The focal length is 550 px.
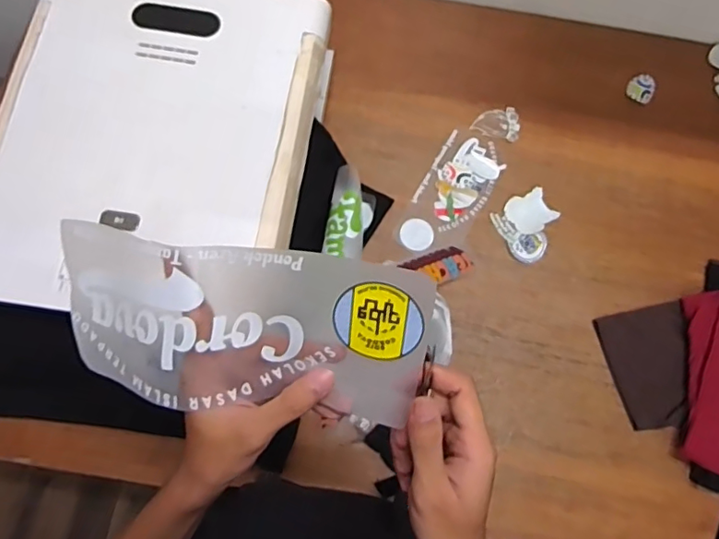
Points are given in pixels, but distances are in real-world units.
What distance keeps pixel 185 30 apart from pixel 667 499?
3.093 feet

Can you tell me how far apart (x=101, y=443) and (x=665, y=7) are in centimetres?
116.4

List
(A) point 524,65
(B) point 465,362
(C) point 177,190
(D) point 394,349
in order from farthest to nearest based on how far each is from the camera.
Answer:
(A) point 524,65
(B) point 465,362
(C) point 177,190
(D) point 394,349

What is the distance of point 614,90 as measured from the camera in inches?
38.24

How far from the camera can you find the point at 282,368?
35.1 cm

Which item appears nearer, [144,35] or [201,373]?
[201,373]

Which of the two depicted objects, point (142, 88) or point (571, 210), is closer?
point (142, 88)

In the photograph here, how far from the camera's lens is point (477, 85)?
964 mm

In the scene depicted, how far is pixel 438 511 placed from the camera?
32.6 cm

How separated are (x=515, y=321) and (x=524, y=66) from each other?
0.47 metres

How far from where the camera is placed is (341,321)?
32.4 cm

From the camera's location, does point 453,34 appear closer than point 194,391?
No

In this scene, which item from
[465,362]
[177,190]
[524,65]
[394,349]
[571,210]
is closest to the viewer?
[394,349]

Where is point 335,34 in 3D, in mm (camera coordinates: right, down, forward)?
(-44, -418, 972)

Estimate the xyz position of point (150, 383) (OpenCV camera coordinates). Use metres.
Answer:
(-0.131, 0.071, 0.342)

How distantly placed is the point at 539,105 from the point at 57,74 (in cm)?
75.5

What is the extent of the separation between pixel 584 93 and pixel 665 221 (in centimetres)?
26.3

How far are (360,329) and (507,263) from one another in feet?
1.96

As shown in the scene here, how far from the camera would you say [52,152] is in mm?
701

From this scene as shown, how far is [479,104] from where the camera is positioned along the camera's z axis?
95.2 cm

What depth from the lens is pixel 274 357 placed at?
1.132 ft

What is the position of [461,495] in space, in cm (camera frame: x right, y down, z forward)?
(6.1, 13.5, 32.6)

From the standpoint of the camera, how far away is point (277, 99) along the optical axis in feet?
2.42
